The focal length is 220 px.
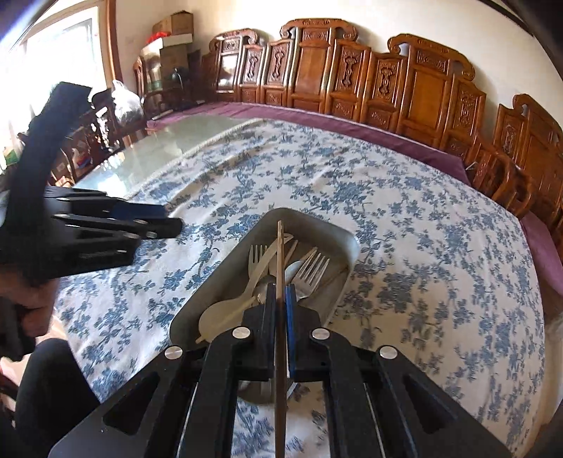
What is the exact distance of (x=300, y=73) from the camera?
108.9cm

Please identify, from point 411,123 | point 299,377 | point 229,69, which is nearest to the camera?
point 299,377

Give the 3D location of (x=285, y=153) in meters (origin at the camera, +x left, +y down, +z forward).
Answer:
(-0.014, -0.206, 0.503)

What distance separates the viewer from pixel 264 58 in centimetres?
113.7

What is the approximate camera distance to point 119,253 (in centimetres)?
9.8

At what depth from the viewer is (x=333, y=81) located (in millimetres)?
1018

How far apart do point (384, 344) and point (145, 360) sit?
0.916 ft

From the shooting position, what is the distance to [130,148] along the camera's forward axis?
2.053ft

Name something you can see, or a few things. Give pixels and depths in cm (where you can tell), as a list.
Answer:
- thin wooden chopstick [280, 254]
- rectangular grey metal tray [347, 243]: 25.6 cm

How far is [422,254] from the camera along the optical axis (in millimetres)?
291

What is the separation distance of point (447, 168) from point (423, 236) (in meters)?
0.742

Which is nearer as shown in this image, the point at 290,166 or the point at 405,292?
the point at 405,292

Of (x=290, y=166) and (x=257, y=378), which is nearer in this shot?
(x=257, y=378)

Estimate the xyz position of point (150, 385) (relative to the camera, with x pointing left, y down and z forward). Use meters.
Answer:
(0.044, 0.049, 0.050)

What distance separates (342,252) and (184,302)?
0.210 m

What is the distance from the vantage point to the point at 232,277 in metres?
0.243

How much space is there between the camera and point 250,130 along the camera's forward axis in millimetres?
615

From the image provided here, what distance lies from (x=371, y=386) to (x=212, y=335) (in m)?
0.169
